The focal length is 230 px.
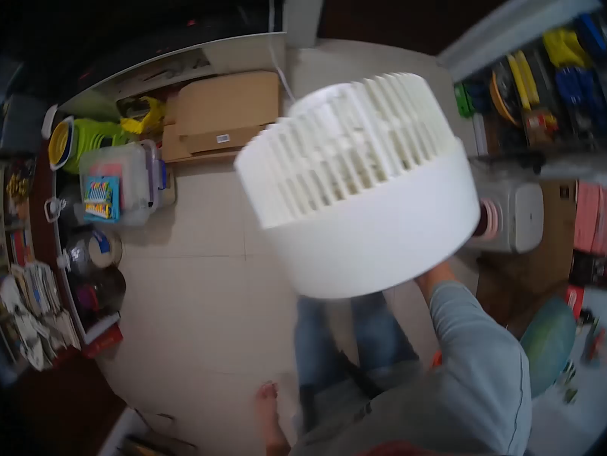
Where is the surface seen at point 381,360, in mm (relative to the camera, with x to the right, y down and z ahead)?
(175, 308, 453)

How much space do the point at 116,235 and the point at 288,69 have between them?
4.141 ft

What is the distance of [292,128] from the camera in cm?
14.7

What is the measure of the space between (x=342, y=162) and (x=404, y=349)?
52.7 centimetres

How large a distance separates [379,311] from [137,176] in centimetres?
98.8

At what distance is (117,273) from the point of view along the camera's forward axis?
1007 mm

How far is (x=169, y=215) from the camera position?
1084mm

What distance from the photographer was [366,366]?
1.490 feet

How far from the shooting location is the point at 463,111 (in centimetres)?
100.5

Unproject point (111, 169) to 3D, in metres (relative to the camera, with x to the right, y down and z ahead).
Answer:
(-0.769, -0.218, 0.672)

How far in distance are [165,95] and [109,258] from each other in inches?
35.68

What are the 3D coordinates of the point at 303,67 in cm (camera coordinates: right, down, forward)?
(-1.4, -82.2, 99.7)

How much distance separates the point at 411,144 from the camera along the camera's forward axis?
0.452ft

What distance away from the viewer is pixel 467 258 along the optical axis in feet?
4.424

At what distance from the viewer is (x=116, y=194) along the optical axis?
688mm

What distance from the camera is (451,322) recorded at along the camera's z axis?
217mm
